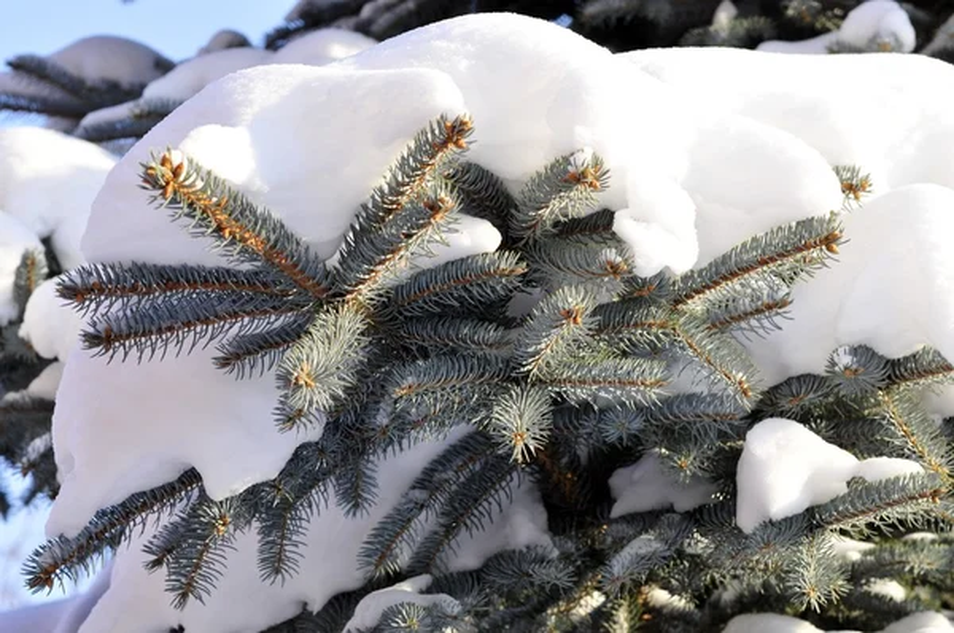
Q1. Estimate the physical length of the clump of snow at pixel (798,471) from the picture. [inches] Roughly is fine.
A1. ~4 inches

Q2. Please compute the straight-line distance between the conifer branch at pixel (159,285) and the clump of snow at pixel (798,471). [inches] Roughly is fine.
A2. ~16 inches

